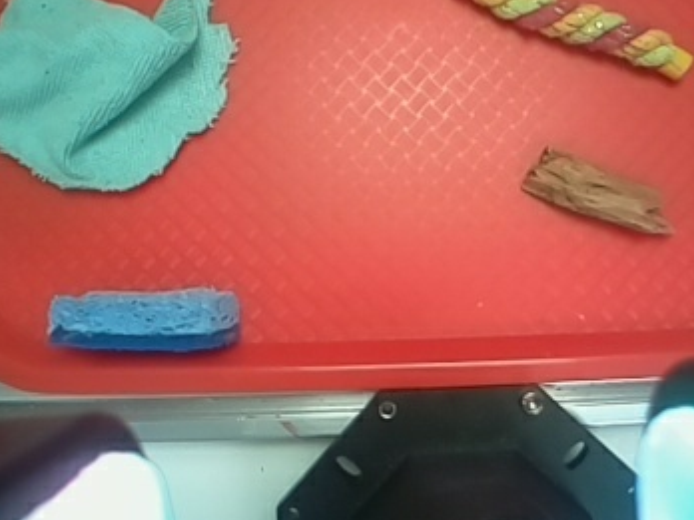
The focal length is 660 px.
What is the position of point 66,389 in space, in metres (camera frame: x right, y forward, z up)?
(-0.117, 0.285, -0.054)

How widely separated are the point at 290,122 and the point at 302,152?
1.4cm

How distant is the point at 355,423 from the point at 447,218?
3.68 inches

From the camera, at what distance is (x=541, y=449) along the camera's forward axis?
0.262m

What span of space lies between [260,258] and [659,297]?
17.3 centimetres

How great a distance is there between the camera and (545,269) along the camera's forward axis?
27.7cm

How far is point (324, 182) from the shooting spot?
0.284 metres

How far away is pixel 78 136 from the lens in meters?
0.280

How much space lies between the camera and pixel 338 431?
28.3 cm

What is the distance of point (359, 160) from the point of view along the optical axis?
0.927 ft

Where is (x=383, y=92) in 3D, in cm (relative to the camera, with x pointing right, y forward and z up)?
(1.5, 28.2, 7.2)

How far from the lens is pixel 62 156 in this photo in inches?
11.19

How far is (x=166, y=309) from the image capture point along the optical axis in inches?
10.45

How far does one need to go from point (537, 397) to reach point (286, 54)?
18.0 centimetres

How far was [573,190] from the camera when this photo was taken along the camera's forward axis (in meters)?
0.260

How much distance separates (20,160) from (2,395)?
103 millimetres

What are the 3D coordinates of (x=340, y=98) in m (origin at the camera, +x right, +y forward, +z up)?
(-0.004, 0.283, 0.070)

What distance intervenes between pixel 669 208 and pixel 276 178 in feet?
0.562
